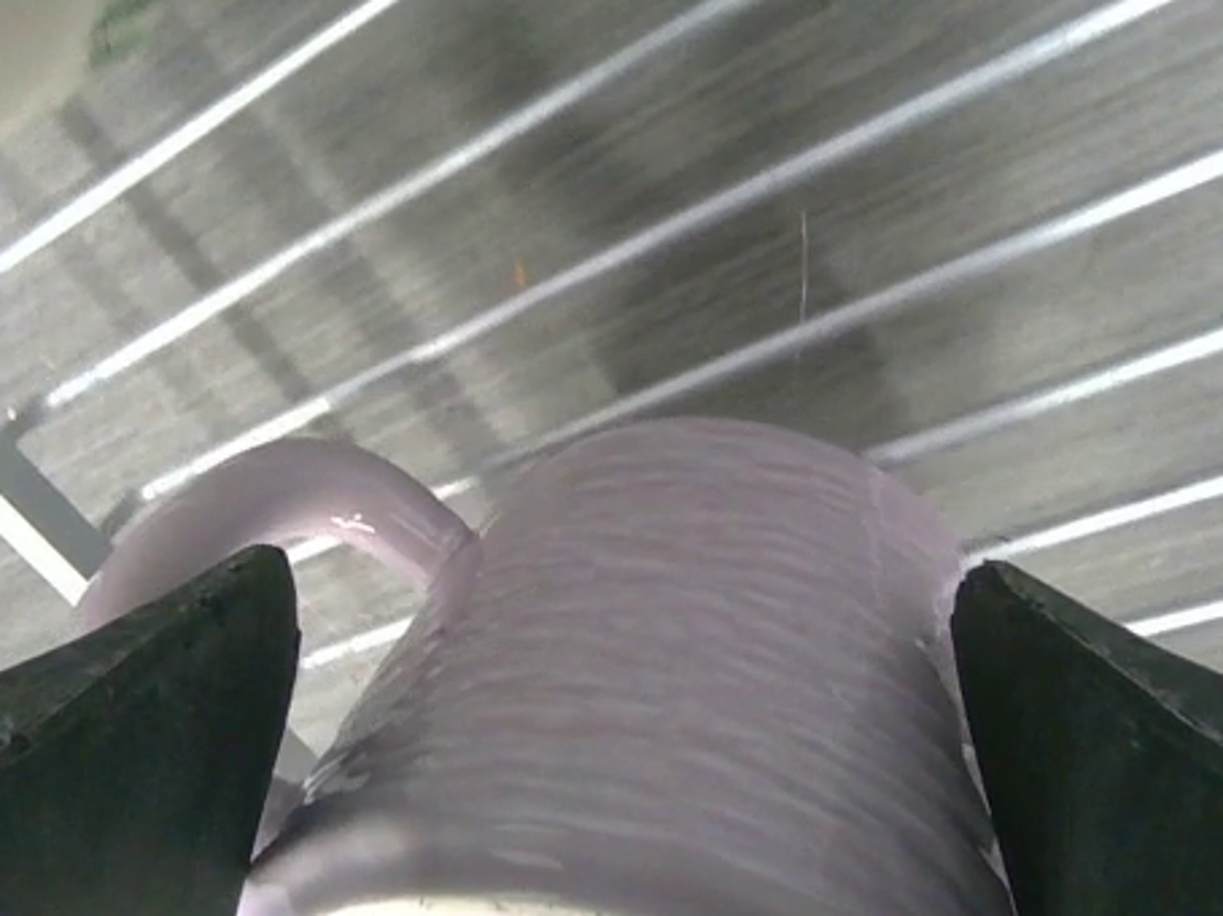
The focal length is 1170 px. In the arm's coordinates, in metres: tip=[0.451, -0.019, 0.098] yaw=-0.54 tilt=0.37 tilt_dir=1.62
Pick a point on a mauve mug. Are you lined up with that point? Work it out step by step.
Mauve mug: pixel (631, 849)
Spot straight below the gripper: (622, 575)
Error right in the image ≈ 0.010 m
Error up in the image ≈ -0.003 m
Image right, in the arm's axes = (cos(yaw), sin(yaw)) = (cos(-0.54), sin(-0.54)) = (0.858, -0.514)
Image up, in the arm's axes = (-sin(yaw), cos(yaw)) = (0.514, 0.858)
Move = error right · image right + error up · image up = 0.010 · (0.858, -0.514) + (-0.003) · (0.514, 0.858) = (0.007, -0.008) m
Goal = tip + move = (0.451, -0.019) + (0.007, -0.008) = (0.458, -0.027) m
Distance to move = √(0.007² + (-0.008)²) = 0.011 m
Lined up (within 0.02 m)? 0.011 < 0.02, so yes
